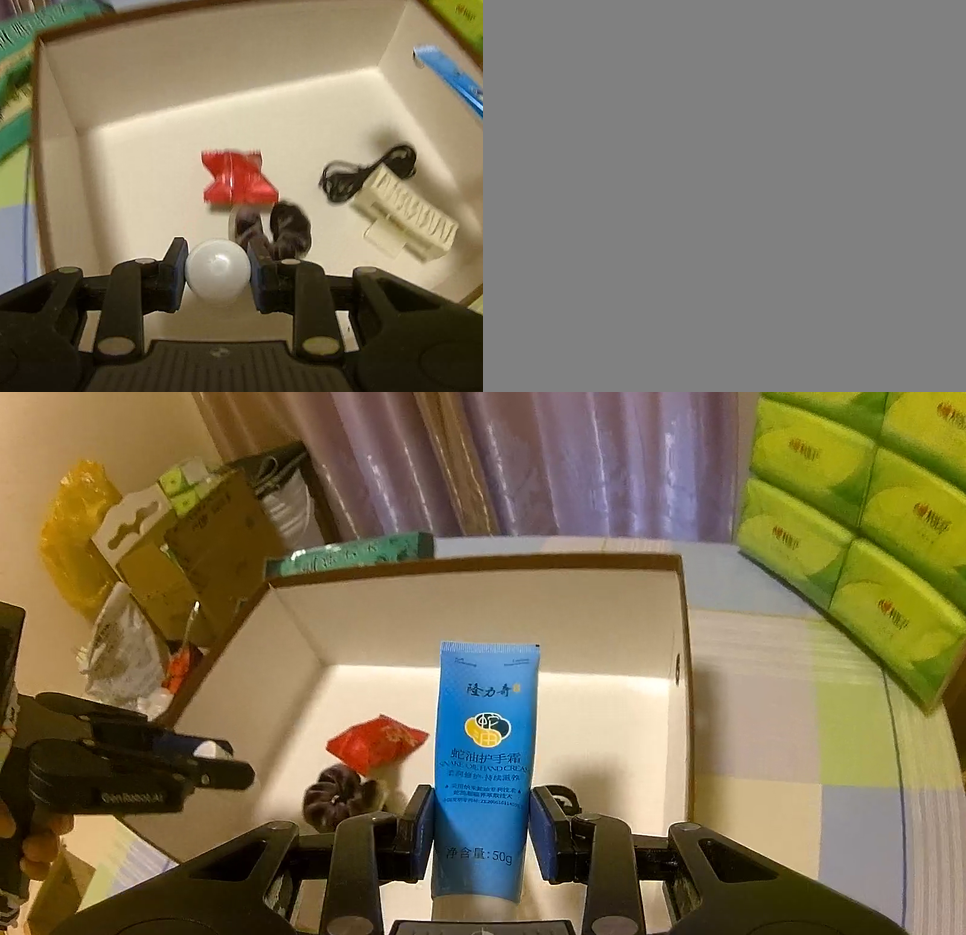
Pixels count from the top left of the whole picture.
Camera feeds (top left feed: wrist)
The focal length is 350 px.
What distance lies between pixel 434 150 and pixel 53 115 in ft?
1.157

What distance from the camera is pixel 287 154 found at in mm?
306

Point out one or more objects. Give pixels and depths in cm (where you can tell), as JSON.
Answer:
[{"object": "blue hand cream tube", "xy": [470, 95], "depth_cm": 17.3}, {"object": "white ribbed clip", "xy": [406, 222], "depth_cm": 24.2}, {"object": "white round jar", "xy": [217, 278]}, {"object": "red packet", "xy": [238, 183], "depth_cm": 24.7}, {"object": "black cable", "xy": [367, 173]}, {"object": "dark scrunchie", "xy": [290, 227], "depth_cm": 23.9}]

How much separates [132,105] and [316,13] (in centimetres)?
18.0

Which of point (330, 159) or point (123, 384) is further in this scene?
point (330, 159)

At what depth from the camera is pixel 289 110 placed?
32.9cm

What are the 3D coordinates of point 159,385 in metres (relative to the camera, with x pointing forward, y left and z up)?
(0.053, 0.013, -0.033)

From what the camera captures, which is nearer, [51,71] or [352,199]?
[51,71]

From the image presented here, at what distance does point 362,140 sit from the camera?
32.4cm

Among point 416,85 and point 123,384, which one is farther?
point 416,85

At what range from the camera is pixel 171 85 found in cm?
28.4

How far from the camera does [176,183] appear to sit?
0.282 meters

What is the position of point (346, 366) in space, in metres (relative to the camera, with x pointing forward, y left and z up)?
(0.061, -0.021, -0.034)

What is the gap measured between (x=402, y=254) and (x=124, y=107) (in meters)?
0.271

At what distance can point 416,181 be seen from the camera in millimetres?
310

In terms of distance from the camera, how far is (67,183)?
20.4 cm

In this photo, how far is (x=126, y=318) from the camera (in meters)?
0.073

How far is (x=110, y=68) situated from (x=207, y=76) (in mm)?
85
